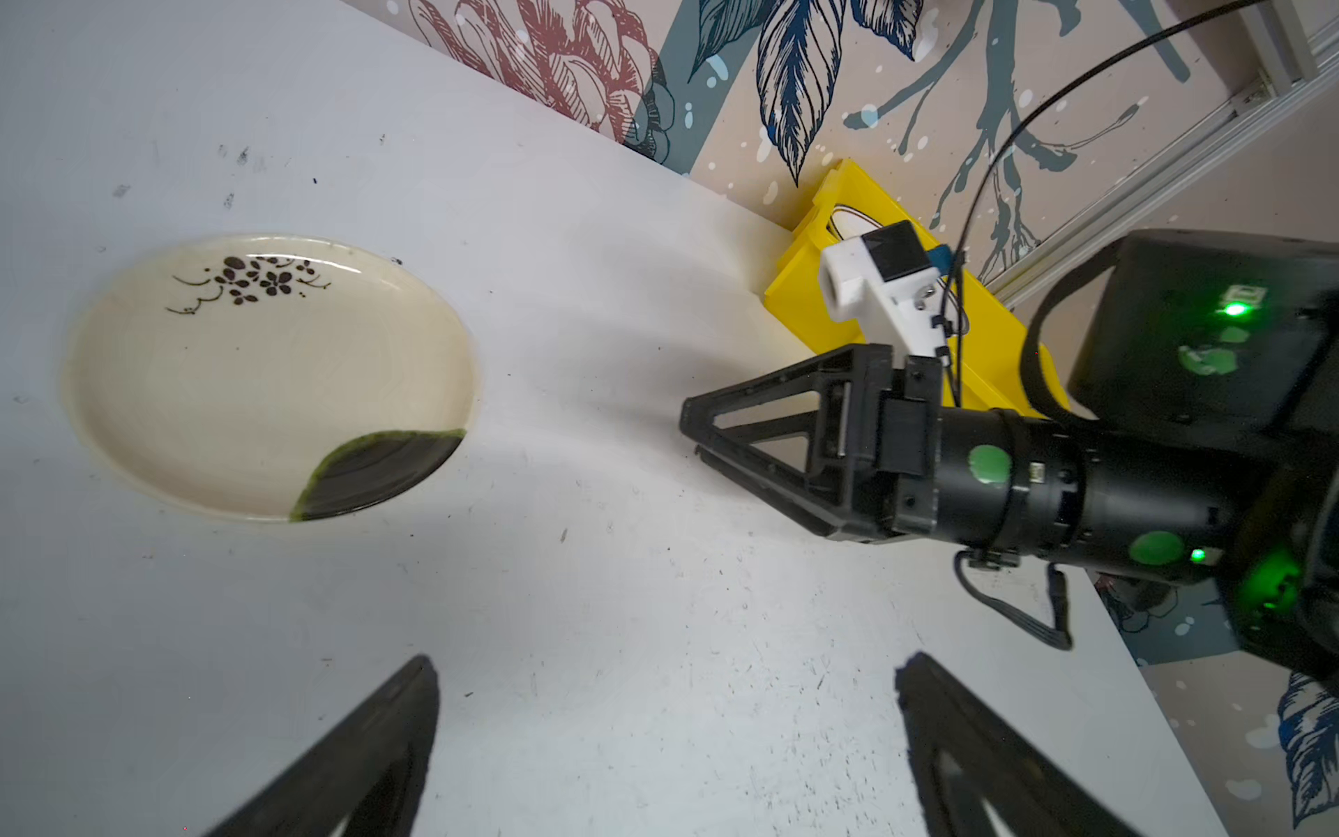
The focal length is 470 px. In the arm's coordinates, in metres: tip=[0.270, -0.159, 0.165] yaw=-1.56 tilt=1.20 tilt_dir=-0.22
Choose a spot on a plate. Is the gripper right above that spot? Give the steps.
Plate: at (267, 381)
Spot straight below the gripper: (479, 742)
Offset right in the image ≈ -0.132 m
Offset up in the image ≈ 0.130 m
Image right, in the arm's axes = (cos(yaw), sin(yaw)) = (cos(-1.56), sin(-1.56)) = (0.011, -1.000)
Image up, in the arm's axes = (-sin(yaw), cos(yaw)) = (1.000, 0.011)
Move = offset right * image right + offset up * image up = -0.132 * (0.011, -1.000) + 0.130 * (1.000, 0.011) = (0.129, 0.133) m
New position = tip + move = (0.270, -0.159) + (0.129, 0.133) = (0.399, -0.026) m
Distance to move = sqrt(0.129^2 + 0.133^2) = 0.185 m
Lined up (within 0.02 m)? 0.185 >= 0.02, so no
